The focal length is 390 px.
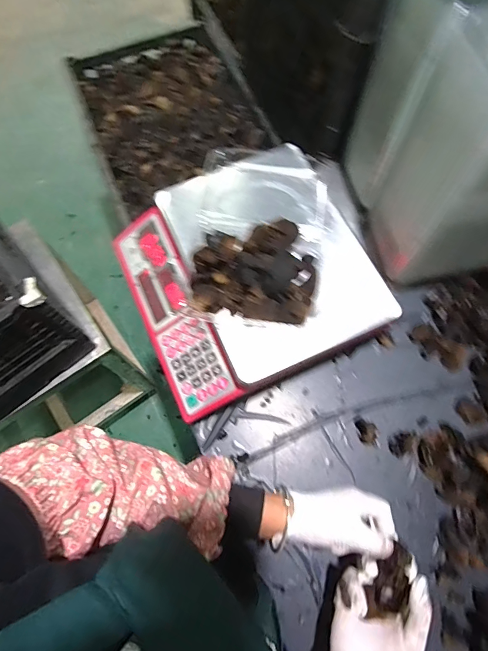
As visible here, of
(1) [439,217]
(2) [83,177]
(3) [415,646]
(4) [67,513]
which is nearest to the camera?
(4) [67,513]

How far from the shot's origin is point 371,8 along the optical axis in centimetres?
45.7

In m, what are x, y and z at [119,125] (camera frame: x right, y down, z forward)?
(-0.273, -0.439, 0.835)

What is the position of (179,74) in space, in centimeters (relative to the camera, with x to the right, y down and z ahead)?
(-15.2, -58.3, 88.3)

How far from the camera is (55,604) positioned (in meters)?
0.192

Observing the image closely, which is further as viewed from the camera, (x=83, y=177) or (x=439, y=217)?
(x=83, y=177)

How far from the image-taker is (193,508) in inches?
14.12

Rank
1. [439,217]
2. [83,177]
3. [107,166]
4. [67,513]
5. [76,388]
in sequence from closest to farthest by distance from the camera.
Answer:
[67,513] < [439,217] < [107,166] < [76,388] < [83,177]

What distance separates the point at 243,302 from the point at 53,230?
4.367 ft

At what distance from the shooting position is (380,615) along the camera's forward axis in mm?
398

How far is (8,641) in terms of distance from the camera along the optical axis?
0.167 metres

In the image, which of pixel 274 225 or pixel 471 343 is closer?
pixel 274 225

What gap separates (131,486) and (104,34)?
2088 mm

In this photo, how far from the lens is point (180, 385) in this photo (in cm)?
51.5

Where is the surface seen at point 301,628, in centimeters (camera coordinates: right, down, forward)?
(6.7, 35.4, 46.3)

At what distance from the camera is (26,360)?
68.1 centimetres

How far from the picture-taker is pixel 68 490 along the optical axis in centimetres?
30.6

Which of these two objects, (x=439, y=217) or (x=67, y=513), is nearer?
(x=67, y=513)

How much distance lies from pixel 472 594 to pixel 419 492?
0.391 ft

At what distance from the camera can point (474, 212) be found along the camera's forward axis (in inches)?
17.94

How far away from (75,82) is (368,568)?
1.017 meters

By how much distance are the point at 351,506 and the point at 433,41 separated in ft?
1.593

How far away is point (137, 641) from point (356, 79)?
0.654 m
